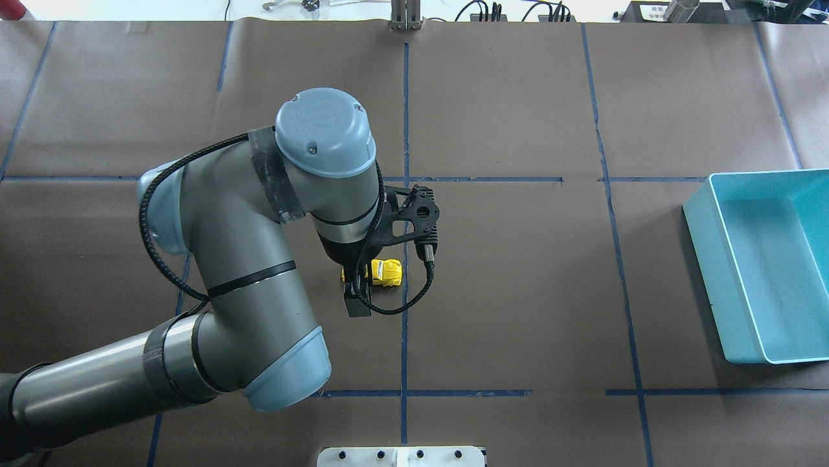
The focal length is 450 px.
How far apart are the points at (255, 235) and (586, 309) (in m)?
0.637
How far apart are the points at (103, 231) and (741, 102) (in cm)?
132.6
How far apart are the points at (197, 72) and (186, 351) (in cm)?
80.9
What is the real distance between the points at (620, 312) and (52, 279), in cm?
102.6
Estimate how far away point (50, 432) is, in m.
0.402
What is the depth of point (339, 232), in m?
0.457
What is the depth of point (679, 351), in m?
0.789
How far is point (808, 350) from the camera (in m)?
0.785
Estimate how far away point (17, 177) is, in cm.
89.0
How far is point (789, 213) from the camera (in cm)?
87.3
